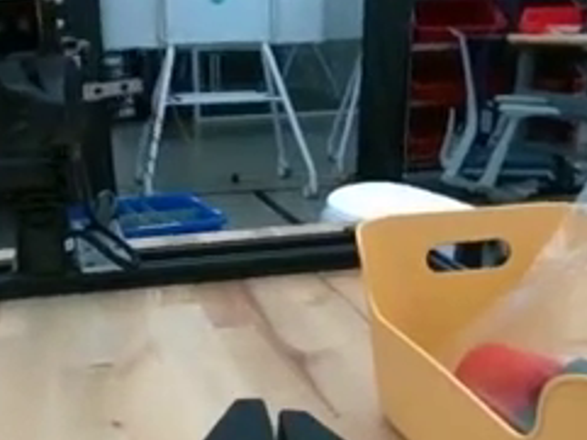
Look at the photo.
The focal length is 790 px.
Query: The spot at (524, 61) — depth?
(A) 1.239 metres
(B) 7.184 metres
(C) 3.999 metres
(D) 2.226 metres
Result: (C)
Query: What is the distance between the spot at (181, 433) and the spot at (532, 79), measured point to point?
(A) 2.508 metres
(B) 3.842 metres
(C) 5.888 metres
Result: (B)
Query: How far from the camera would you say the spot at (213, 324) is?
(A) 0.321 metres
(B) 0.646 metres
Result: (B)
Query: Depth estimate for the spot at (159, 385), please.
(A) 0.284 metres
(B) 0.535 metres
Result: (B)
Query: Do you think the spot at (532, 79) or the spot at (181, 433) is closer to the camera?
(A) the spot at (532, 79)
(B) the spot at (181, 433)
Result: (B)
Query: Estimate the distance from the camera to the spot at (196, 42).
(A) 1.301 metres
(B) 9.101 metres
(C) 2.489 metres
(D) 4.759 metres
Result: (D)
